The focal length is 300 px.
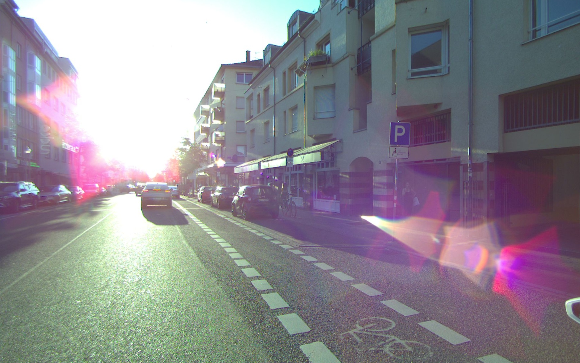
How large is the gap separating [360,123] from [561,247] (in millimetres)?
9559

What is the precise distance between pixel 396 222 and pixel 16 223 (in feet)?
47.1

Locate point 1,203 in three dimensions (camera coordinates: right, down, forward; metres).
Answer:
(-16.03, 1.04, 16.43)

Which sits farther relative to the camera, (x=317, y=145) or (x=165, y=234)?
(x=317, y=145)

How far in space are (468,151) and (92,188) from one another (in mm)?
41914

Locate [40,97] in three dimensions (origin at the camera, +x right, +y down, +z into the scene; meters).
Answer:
(-28.34, -9.30, 33.46)

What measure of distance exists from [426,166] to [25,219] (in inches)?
655

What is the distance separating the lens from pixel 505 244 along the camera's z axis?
728cm

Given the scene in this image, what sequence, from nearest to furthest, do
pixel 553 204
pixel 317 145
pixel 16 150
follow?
pixel 553 204 → pixel 317 145 → pixel 16 150

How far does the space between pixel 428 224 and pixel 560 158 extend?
5.29 metres

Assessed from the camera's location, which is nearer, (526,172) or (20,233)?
(20,233)

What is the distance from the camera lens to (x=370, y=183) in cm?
1501

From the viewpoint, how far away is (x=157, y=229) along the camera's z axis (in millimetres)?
9634

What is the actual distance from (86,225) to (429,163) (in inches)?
501

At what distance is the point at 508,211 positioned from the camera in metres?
9.55

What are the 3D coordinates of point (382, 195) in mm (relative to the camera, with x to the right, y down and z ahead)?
(3688, 460, 12093)

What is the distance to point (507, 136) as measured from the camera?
26.2 feet

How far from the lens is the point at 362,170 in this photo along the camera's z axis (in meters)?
14.9

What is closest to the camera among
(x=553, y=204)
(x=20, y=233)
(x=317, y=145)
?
(x=20, y=233)

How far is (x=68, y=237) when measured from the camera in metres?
8.09

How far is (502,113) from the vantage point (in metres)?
8.13

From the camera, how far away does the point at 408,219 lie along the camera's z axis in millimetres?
11658

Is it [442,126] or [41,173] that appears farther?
[41,173]
